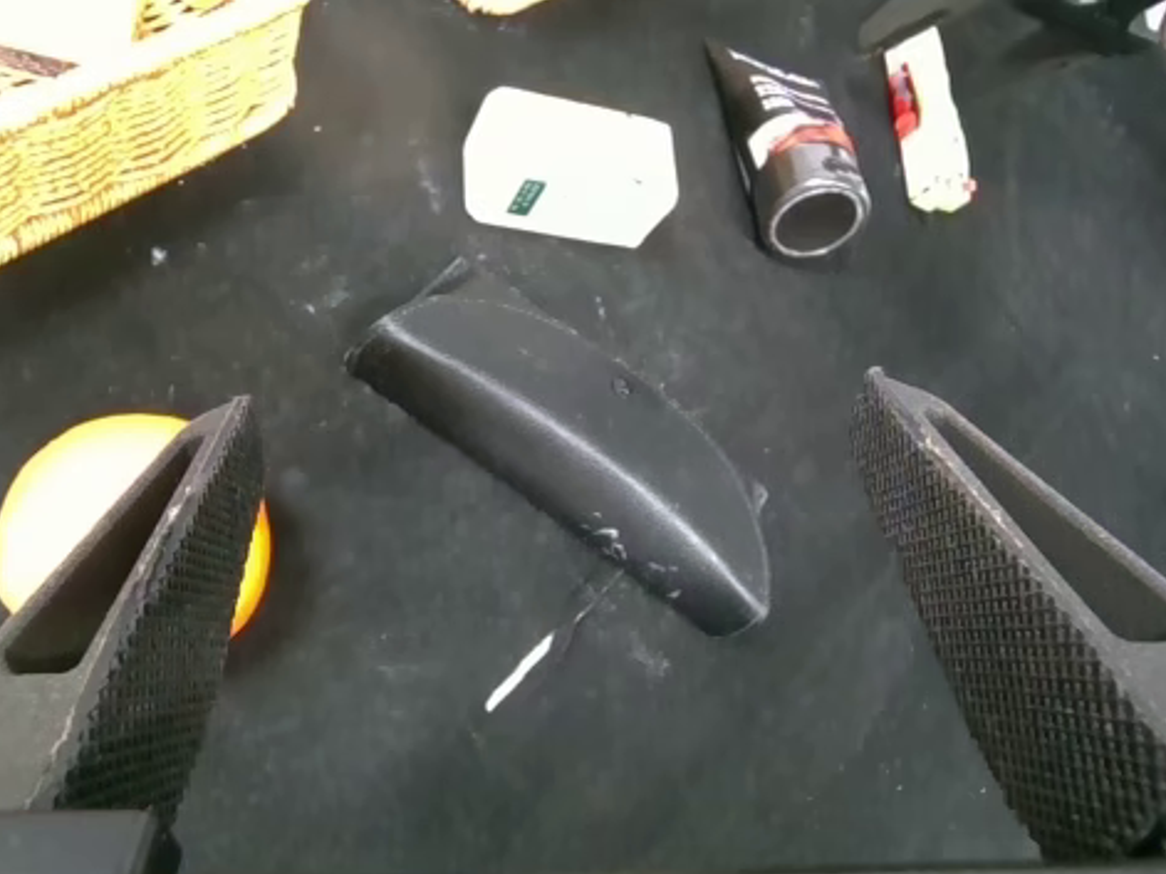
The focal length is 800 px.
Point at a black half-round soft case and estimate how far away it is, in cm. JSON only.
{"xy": [568, 461], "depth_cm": 28.1}
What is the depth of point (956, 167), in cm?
43.5
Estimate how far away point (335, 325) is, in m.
0.305
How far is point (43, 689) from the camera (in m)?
0.073
